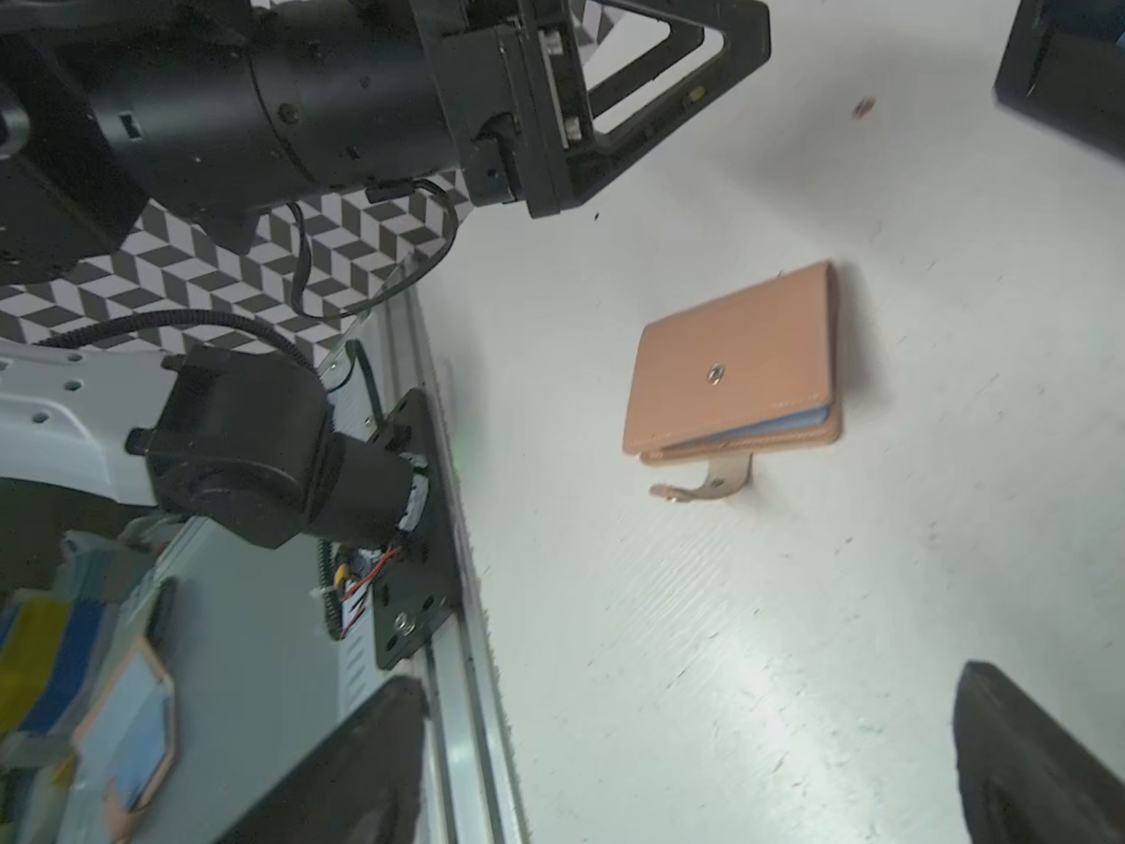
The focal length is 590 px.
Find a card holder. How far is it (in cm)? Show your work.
Location: (735, 385)
Edges: (623, 433), (834, 356)
Span in the image = √((834 - 623)² + (433 - 356)²) = 225 px
Physical span ≈ 9.9 cm
Distance = focal length × physical span / span in the image = 590 × 9.9 / 225 = 26.0 cm
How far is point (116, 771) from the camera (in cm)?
49.5
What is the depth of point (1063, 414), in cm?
18.8
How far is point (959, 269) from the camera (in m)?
0.228
